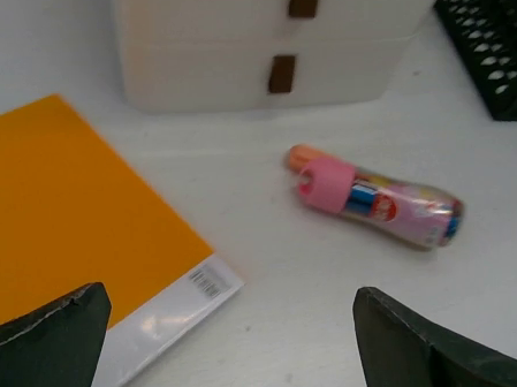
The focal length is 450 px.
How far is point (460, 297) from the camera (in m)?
0.375
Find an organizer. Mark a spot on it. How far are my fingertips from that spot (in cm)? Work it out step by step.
Where the fingertips would meet: pixel (228, 296), depth ≈ 14.9 cm
Organizer: pixel (215, 36), depth ≈ 35.5 cm
Ahead = object depth - fingertip depth = 35.5 - 14.9 = 20.6 cm
Right of the fingertips ≈ -1.7 cm
Down from the fingertips ≈ -18.1 cm
Straight-line distance = √(ahead² + right² + down²) = √(20.6² + (-1.7)² + (-18.1)²) = 27.5 cm
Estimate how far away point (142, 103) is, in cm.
40.8
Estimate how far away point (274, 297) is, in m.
0.350
